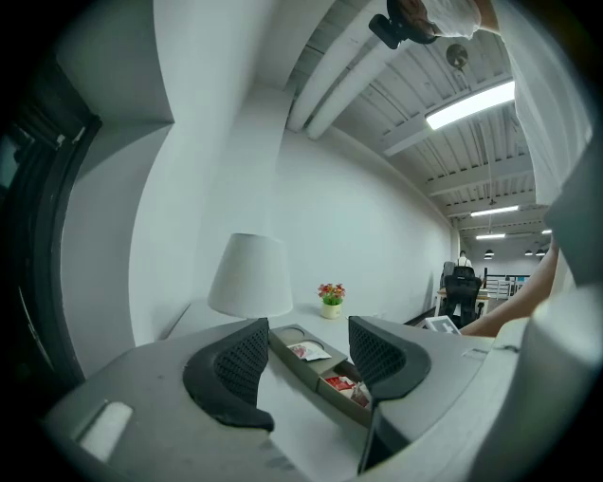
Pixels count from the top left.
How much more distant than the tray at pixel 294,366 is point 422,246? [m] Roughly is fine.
2.0
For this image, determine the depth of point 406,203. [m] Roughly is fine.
2.1
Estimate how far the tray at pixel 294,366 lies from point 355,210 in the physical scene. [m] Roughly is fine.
1.6
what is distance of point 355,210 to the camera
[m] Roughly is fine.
1.5
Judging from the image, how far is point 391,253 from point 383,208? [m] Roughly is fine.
0.6
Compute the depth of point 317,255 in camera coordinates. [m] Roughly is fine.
1.3
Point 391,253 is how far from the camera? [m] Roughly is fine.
1.8
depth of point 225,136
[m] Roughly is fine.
0.8
